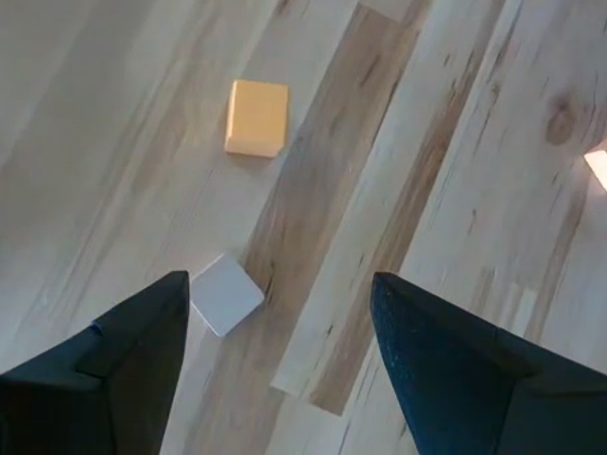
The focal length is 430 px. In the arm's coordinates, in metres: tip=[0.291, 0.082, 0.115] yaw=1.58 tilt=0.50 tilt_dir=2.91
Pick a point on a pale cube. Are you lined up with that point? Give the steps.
Pale cube: at (224, 295)
Where the gripper would land: (244, 286)
Error right in the picture ≈ -0.009 m
Error up in the picture ≈ -0.005 m
Picture right, in the arm's axes = (cos(yaw), sin(yaw)) = (cos(1.58), sin(1.58)) = (-0.009, 1.000)
Picture up, in the arm's axes = (-sin(yaw), cos(yaw)) = (-1.000, -0.009)
Move = error right × picture right + error up × picture up = -0.009 × (-0.009, 1.000) + (-0.005) × (-1.000, -0.009) = (0.005, -0.009) m
New position = tip + move = (0.291, 0.082) + (0.005, -0.009) = (0.296, 0.073) m
Length of the move = √(0.005² + (-0.009)²) = 0.010 m
Lined up (within 0.02 m)? 0.010 < 0.02, so yes
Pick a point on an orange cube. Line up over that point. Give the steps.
Orange cube: at (256, 116)
Where the gripper would land: (244, 286)
Error right in the picture ≈ 0.006 m
Error up in the picture ≈ 0.083 m
Picture right, in the arm's axes = (cos(yaw), sin(yaw)) = (cos(1.58), sin(1.58)) = (-0.009, 1.000)
Picture up, in the arm's axes = (-sin(yaw), cos(yaw)) = (-1.000, -0.009)
Move = error right × picture right + error up × picture up = 0.006 × (-0.009, 1.000) + 0.083 × (-1.000, -0.009) = (-0.083, 0.005) m
New position = tip + move = (0.291, 0.082) + (-0.083, 0.005) = (0.208, 0.087) m
Length of the move = √((-0.083)² + 0.005²) = 0.083 m
Already lined up (within 0.02 m)? 0.083 ≥ 0.02, so no
